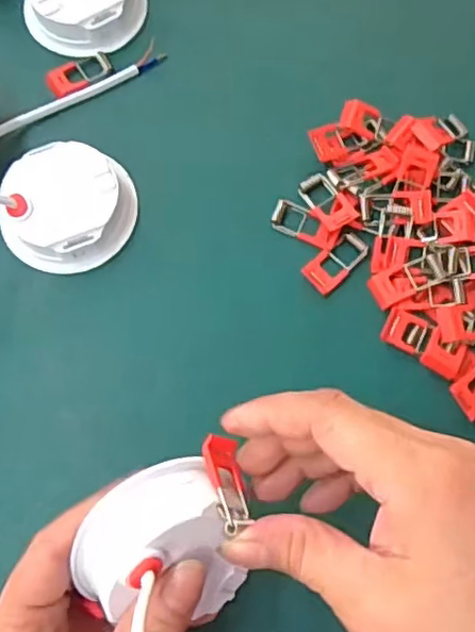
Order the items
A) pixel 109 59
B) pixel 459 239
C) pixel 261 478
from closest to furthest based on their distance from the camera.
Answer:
pixel 261 478, pixel 459 239, pixel 109 59

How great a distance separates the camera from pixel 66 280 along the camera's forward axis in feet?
1.112

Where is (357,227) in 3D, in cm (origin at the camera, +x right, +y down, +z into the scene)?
(6.4, -4.8, 34.2)

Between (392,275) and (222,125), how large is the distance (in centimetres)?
12.9

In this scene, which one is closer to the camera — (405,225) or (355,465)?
(355,465)

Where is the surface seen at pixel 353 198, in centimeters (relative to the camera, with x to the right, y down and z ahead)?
(6.2, -6.4, 34.3)

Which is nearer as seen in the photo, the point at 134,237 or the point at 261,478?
the point at 261,478

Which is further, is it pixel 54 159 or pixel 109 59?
pixel 109 59

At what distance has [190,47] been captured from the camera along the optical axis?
37.6 centimetres

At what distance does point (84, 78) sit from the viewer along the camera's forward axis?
369 millimetres

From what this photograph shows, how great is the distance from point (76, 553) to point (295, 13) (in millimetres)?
324

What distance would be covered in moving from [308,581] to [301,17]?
31.9 cm

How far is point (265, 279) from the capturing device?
0.340 metres

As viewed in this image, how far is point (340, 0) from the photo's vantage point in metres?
0.391

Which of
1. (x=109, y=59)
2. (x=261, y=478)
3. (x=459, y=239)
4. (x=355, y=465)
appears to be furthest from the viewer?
(x=109, y=59)

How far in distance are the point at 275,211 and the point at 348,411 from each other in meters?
0.160

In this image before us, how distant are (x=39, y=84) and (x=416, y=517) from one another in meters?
0.320

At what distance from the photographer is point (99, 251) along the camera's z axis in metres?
0.336

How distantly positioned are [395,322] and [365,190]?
0.246ft

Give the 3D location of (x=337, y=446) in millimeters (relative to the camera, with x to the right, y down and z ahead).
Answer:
(32, 42, 208)

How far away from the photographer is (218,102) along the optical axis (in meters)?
0.366

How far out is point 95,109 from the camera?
0.364 meters

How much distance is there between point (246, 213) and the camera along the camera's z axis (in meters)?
0.349
